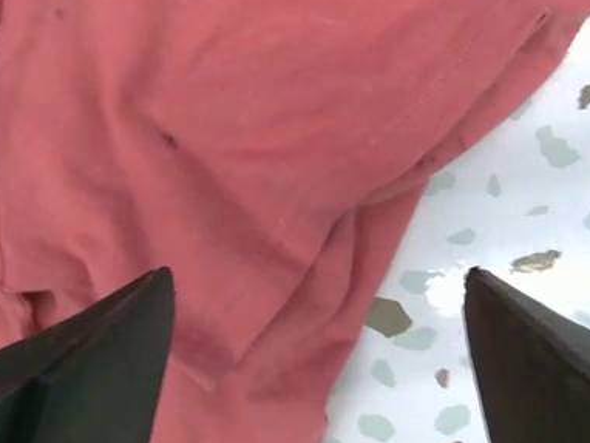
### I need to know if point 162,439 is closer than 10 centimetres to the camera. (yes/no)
no

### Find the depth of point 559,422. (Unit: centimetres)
about 8.9 centimetres

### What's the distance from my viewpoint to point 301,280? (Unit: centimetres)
about 23.9 centimetres

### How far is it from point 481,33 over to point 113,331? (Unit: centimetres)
about 17.0 centimetres

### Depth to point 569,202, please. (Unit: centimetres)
about 22.7 centimetres

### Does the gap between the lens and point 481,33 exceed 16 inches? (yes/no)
no

